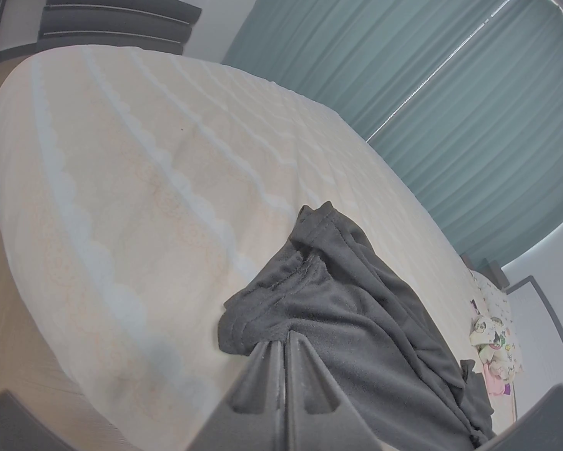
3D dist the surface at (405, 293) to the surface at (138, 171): 31.5 centimetres
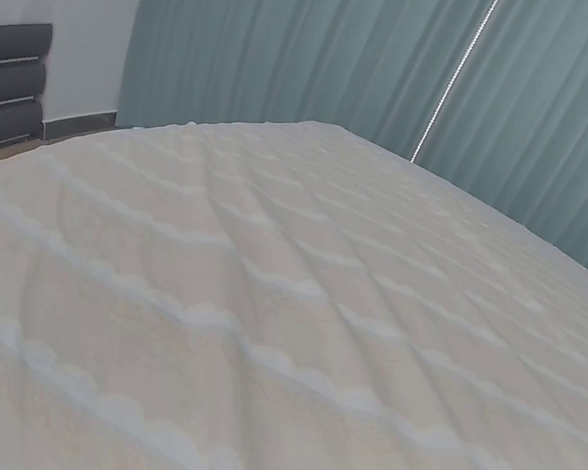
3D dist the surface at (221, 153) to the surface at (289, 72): 131.5 centimetres
